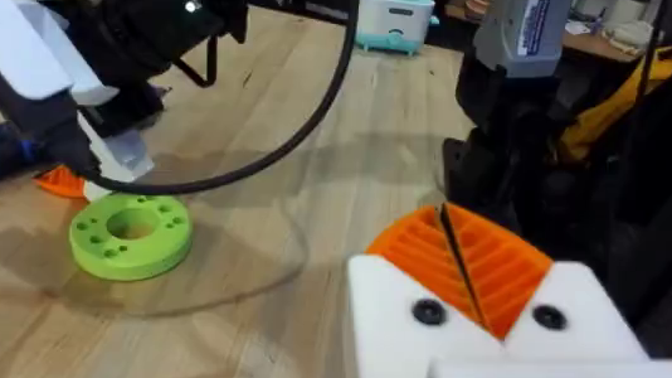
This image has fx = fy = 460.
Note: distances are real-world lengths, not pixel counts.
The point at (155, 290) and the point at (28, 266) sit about 9.3 centimetres from each other.
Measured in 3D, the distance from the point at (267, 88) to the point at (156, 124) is 17.2 centimetres.
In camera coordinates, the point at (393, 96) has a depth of 68.6 centimetres.
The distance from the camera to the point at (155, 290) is 33.0 centimetres.
